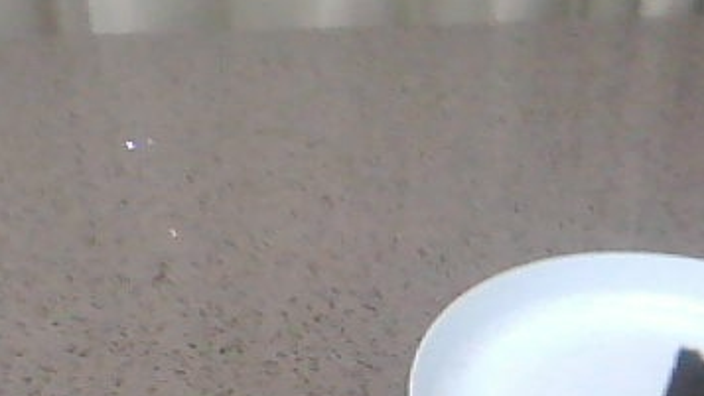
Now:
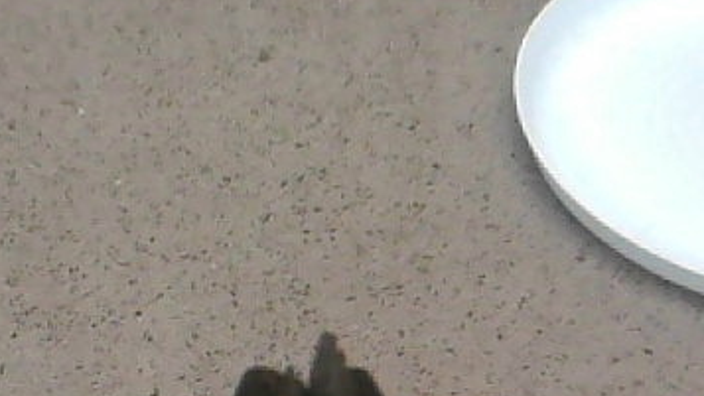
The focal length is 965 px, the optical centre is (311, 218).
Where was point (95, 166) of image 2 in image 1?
[394, 367]
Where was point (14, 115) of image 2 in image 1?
[322, 309]
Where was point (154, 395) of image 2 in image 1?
out of view
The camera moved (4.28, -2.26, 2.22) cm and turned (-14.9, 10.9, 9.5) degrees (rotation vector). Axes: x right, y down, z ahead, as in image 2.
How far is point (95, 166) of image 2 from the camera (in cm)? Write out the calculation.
Match in image 1: (394, 367)
Lens distortion: small
Corrected for the turn = (394, 367) rotated by (14.9, -10.9, -9.5) degrees = (212, 115)
Shift in x = 212 − 95 = 117 px
Pixels from centre = 212 − 311 = -99 px
Depth = (focal length × move right − pixels from centre × move ahead) ÷ shift = (965 × 4.28 − (-99) × 2.22) ÷ 117 = (4130.2 − (-219.78)) ÷ 117 = 4349.98 ÷ 117 = 37.2 cm
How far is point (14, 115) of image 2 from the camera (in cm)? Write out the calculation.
Match in image 1: (322, 309)
Lens distortion: small
Corrected for the turn = (322, 309) rotated by (14.9, -10.9, -9.5) degrees = (130, 69)
Shift in x = 130 − 14 = 116 px
Pixels from centre = 130 − 311 = -181 px
Depth = (focal length × move right − pixels from centre × move ahead) ÷ shift = (965 × 4.28 − (-181) × 2.22) ÷ 116 = (4130.2 − (-401.82)) ÷ 116 = 4532.02 ÷ 116 = 39.1 cm
